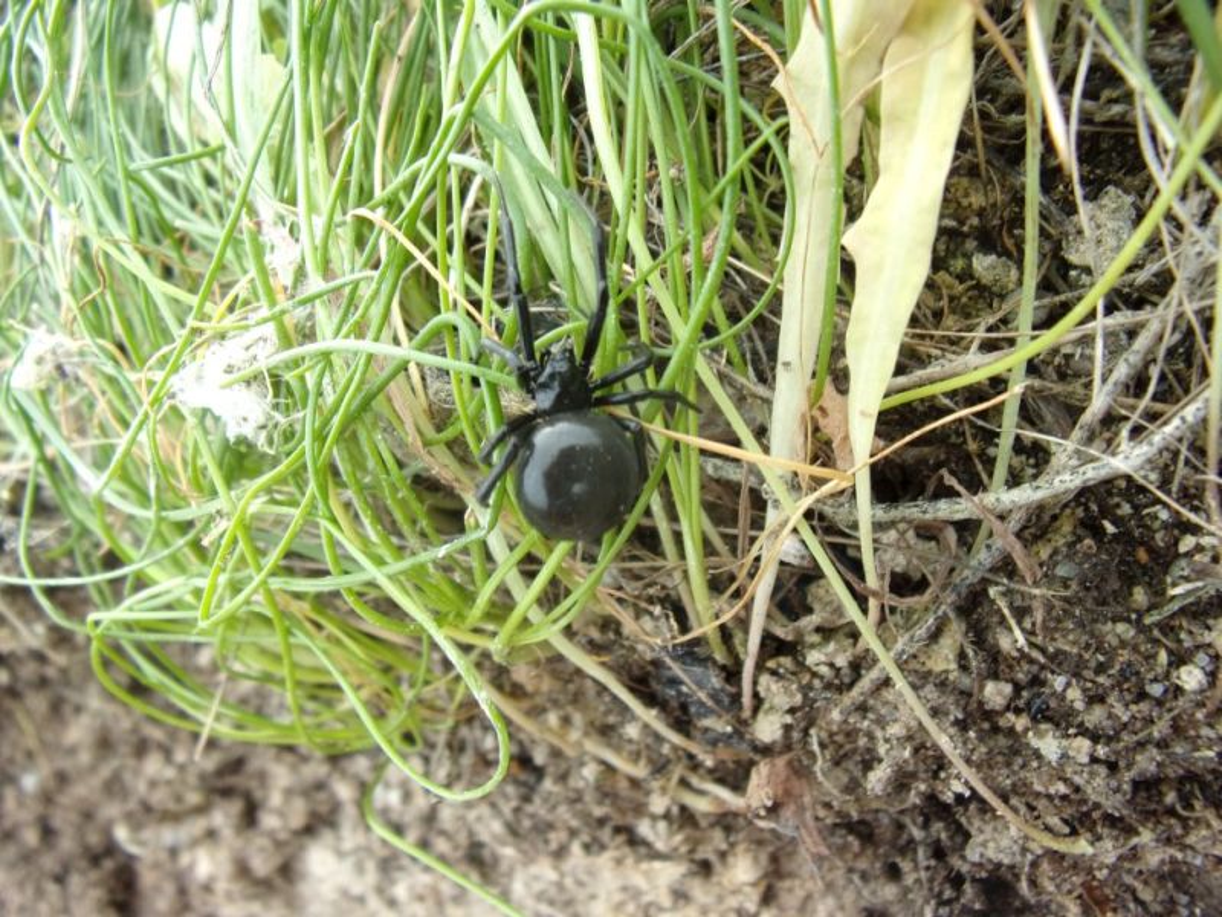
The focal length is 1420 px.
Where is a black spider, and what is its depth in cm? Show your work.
Location: (570, 424)
Edge pixels: (503, 197), (579, 540)
Span in the image = sqrt((579 - 503)^2 + (540 - 197)^2) = 351 px
Real span: about 2.9 cm
Depth = focal length * real span / span in the image = 1420 * 2.9 / 351 = 11.7 cm
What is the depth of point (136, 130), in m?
0.150
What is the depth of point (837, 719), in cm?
12.8
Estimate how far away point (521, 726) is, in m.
0.148
